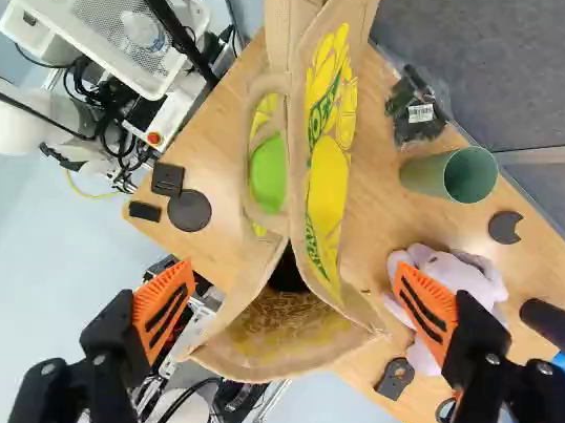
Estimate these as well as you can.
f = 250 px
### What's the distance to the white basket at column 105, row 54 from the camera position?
Depth: 51.8cm.

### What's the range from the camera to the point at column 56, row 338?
Approximately 134.7cm.

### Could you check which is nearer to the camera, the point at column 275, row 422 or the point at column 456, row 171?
That's the point at column 456, row 171.

